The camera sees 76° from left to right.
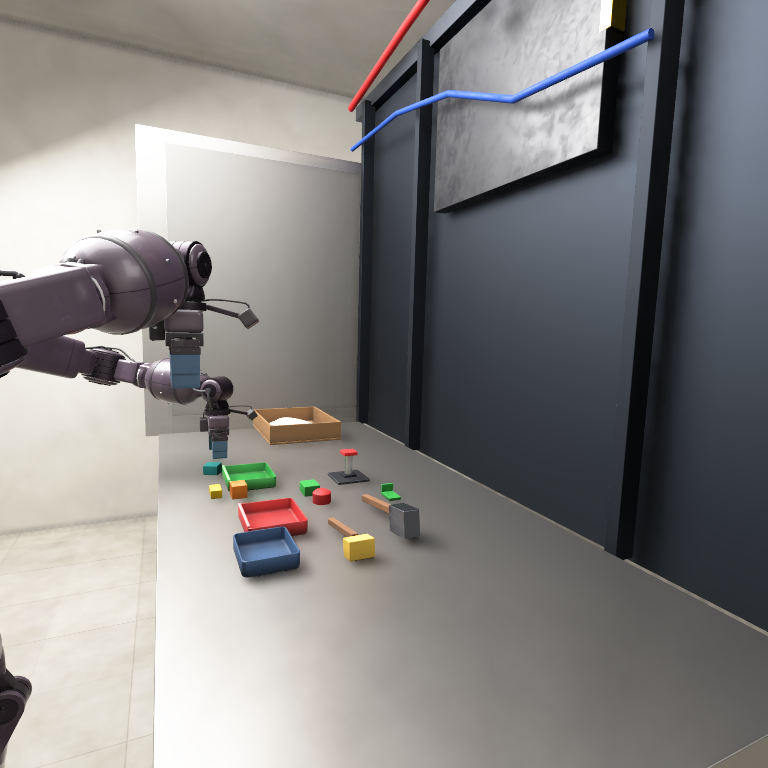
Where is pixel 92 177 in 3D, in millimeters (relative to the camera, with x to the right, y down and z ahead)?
(-1547, -1096, 2584)

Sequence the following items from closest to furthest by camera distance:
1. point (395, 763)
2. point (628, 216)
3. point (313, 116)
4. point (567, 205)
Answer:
point (395, 763) < point (628, 216) < point (567, 205) < point (313, 116)

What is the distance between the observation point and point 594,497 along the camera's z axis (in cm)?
110.1

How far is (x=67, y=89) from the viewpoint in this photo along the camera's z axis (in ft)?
8.18

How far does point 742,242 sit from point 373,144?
1.65 meters

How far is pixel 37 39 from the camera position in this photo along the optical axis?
95.28 inches

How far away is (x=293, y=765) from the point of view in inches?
18.70

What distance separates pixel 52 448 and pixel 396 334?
2052mm

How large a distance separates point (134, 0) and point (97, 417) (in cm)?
205.1

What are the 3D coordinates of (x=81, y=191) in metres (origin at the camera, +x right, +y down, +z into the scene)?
(-1.598, -1.017, 2.572)

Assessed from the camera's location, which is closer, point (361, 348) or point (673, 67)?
point (673, 67)

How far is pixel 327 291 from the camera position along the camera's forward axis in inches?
87.07

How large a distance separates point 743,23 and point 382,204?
4.721 ft

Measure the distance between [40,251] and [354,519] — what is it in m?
2.46

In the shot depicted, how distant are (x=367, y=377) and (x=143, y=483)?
1614 millimetres

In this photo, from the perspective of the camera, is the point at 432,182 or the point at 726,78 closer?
the point at 726,78

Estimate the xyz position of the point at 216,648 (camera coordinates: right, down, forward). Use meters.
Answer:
(-0.220, 0.348, 0.641)

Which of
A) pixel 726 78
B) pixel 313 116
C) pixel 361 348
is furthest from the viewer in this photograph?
pixel 313 116

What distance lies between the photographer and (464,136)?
1439 mm

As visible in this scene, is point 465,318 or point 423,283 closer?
point 465,318

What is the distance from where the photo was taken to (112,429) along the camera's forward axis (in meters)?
2.77

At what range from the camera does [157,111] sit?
2670 mm

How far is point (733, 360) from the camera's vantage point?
0.82 m
